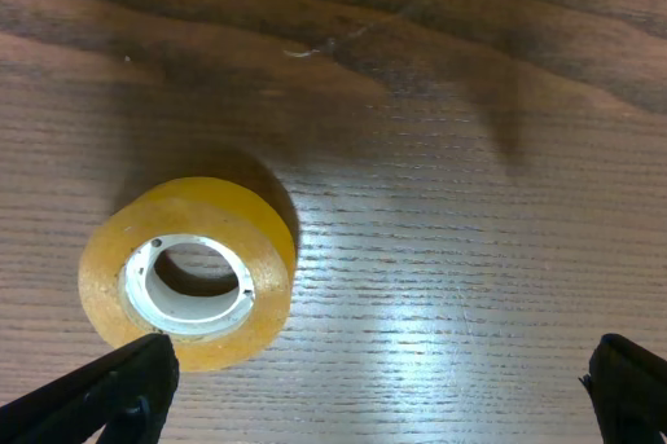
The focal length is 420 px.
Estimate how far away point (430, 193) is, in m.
0.131
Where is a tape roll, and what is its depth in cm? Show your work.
Location: (205, 211)
Edge pixels: (93, 236), (289, 305)
Apparent span = √((289 - 93)² + (305 - 236)²) = 208 px
Physical span ≈ 5.4 cm
Distance = focal length · physical span / apparent span = 420 · 5.4 / 208 = 10.9 cm
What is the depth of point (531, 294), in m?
0.147
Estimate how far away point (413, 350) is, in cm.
15.1
